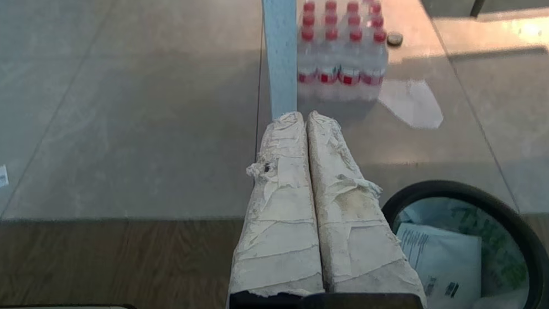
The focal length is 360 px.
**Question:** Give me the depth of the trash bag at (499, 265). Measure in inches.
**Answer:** Looks like 21.2 inches.

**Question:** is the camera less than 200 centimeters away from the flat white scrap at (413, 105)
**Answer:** Yep.

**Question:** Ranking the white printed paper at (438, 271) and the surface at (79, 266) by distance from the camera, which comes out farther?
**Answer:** I think the surface at (79, 266).

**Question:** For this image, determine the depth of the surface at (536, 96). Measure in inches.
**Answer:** Maybe 41.8 inches.

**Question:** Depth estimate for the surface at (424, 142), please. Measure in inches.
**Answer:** Close to 37.8 inches.

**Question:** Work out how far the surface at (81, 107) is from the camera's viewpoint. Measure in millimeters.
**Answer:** Approximately 1078 millimeters.

